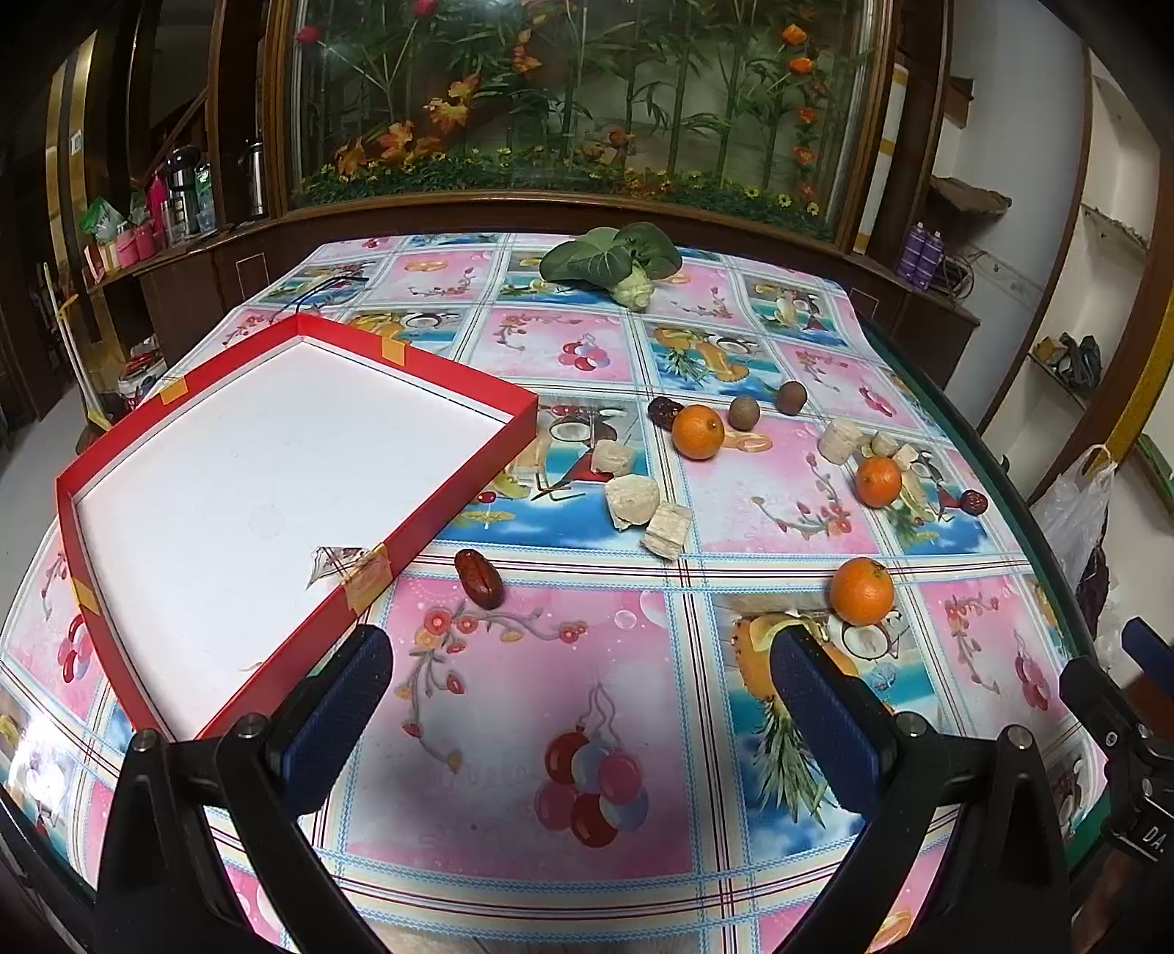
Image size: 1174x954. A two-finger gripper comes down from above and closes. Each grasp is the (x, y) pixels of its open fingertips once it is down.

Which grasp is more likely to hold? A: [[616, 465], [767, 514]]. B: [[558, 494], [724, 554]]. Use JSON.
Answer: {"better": "B", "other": "misses"}

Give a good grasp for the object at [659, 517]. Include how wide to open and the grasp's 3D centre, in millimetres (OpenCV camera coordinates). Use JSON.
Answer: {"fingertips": [[594, 563], [684, 484]], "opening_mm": 76, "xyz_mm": [31, 11, 223]}

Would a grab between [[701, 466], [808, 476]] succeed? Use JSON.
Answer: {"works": false, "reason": "slips"}

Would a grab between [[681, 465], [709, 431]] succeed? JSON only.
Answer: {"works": true}

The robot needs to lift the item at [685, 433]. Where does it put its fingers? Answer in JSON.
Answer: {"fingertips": [[639, 451], [743, 441]]}

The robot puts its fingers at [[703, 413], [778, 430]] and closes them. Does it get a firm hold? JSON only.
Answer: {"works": true}

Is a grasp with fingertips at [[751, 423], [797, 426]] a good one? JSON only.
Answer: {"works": false, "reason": "finger_hits_object"}

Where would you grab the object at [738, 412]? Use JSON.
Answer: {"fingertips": [[718, 417], [763, 426]]}

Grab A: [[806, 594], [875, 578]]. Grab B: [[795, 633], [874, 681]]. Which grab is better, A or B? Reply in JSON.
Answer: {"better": "A", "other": "misses"}

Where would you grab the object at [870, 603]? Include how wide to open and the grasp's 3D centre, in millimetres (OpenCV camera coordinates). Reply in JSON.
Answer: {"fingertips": [[817, 564], [889, 641]], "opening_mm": 57, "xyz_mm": [137, 53, 194]}

